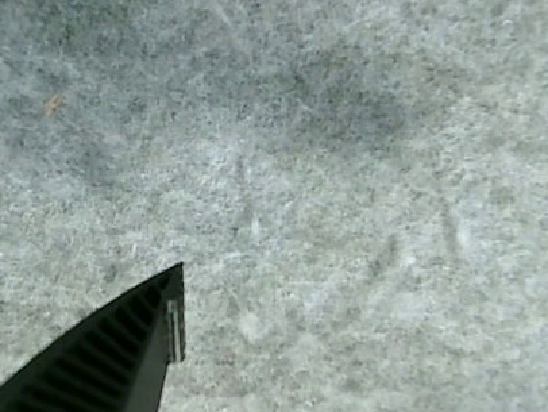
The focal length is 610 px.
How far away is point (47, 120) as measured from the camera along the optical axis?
13.2 centimetres

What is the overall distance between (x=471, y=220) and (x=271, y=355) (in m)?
0.06

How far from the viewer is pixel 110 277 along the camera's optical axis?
147mm

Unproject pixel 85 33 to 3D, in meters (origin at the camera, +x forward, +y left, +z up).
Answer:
(0.127, 0.040, 0.037)

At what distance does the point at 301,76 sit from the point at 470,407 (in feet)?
0.34

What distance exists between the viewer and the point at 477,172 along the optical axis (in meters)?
0.15

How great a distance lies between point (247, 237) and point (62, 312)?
4.9 centimetres

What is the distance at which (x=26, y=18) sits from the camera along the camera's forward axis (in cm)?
12.4

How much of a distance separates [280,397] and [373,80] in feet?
0.28

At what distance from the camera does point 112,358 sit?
102mm

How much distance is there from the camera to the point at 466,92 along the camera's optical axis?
0.482ft

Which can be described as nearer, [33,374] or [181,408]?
[33,374]

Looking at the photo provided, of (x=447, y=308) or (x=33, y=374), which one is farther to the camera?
(x=447, y=308)

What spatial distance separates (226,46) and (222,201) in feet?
0.12

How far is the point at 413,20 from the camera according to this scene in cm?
13.9

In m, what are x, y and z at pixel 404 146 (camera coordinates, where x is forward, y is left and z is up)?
(0.149, -0.030, 0.014)

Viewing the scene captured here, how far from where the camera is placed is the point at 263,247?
0.498 ft

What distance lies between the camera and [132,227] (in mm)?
144

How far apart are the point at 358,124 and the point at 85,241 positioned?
70 mm

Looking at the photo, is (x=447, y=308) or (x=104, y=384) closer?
(x=104, y=384)

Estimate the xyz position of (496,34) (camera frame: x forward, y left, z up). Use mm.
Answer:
(143, -49, 39)
